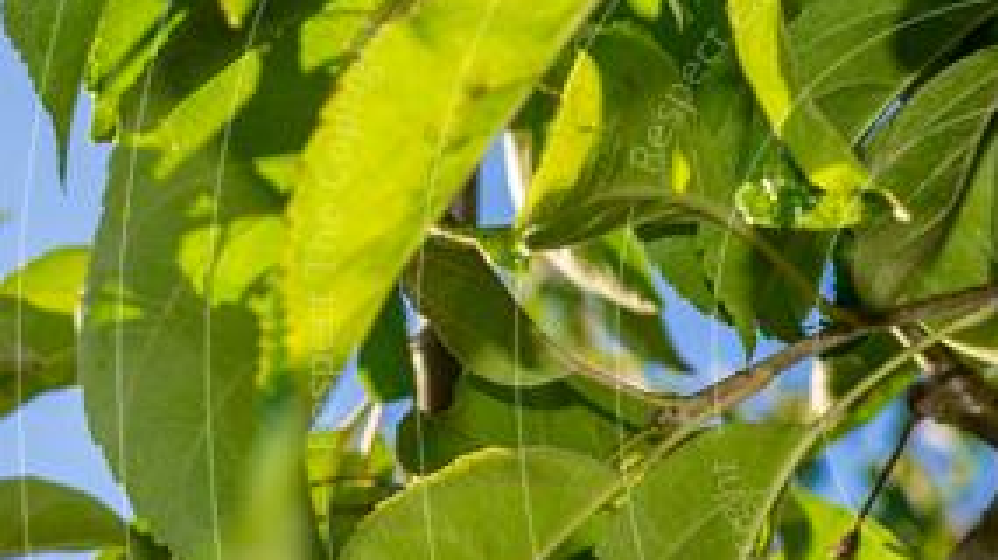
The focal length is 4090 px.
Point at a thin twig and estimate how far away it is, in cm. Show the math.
Location: (817, 348)
Edges: (660, 418), (996, 288)
Size in pixels = √((996 − 660)² + (418 − 288)²) = 360 px
Real size ≈ 4.4 cm
Depth = focal length × real size / size in pixels = 4090 × 4.4 / 360 = 50.0 cm
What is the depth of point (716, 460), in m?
0.489
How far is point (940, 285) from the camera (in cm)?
49.7
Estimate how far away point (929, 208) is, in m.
0.486
